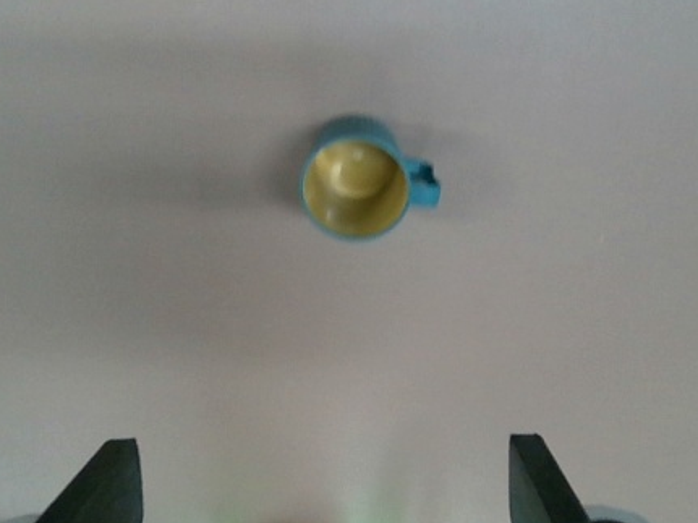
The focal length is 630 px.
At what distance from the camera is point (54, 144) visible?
0.545 metres

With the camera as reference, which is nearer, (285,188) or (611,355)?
(285,188)

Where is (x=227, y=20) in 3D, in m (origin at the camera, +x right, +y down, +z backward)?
(-0.098, -0.195, -0.497)

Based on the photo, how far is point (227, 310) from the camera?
609mm

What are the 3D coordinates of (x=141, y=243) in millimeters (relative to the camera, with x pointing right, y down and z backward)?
(-191, -17, -582)

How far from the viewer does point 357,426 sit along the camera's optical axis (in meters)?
0.662

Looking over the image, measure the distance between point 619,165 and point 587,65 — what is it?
0.095 metres

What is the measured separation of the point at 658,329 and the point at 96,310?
0.544m

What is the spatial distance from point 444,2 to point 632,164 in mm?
217

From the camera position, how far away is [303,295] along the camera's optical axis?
1.968 ft

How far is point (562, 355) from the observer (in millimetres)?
619

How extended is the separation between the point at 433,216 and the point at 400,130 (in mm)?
84

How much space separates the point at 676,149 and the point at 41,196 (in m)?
0.563

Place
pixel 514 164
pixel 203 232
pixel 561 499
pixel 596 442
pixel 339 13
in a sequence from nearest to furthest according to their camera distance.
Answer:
pixel 561 499, pixel 339 13, pixel 514 164, pixel 203 232, pixel 596 442

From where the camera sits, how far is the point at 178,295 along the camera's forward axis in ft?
1.980

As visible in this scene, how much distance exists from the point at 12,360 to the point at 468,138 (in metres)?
0.497

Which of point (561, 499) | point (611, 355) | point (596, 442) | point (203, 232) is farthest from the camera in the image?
point (596, 442)

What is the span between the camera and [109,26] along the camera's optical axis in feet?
1.646

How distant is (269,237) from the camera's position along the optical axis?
1.890 ft

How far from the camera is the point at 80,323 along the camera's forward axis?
61.9 centimetres

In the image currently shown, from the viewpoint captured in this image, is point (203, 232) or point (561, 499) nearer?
point (561, 499)

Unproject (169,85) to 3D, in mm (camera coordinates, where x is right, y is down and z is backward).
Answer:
(-151, -148, -520)

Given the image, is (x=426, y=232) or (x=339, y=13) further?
(x=426, y=232)
